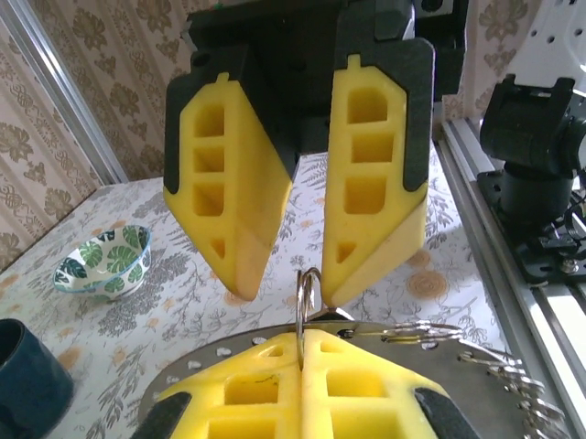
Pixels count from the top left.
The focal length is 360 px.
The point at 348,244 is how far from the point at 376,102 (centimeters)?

4.0 cm.

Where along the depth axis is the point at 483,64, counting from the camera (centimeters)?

58.4 cm.

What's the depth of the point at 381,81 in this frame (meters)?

0.094 m.

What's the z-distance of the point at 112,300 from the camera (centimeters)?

44.1 cm.

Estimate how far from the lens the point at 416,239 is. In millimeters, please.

97 mm.

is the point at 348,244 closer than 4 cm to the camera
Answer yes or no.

No.

